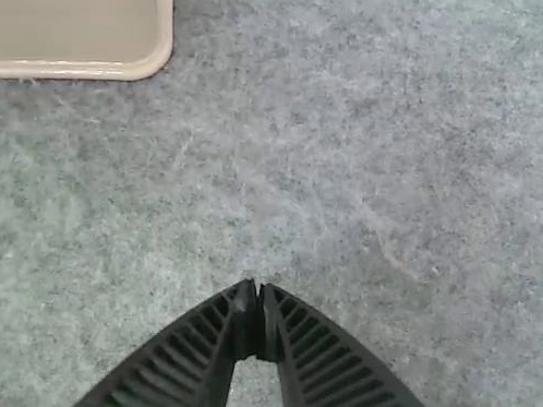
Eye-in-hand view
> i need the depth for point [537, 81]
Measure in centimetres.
22.9
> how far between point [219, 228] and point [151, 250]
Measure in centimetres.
2.7
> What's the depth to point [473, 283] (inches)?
7.6
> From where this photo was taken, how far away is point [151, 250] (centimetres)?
19.1
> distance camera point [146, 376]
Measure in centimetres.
9.3
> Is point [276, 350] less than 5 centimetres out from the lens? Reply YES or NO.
NO.
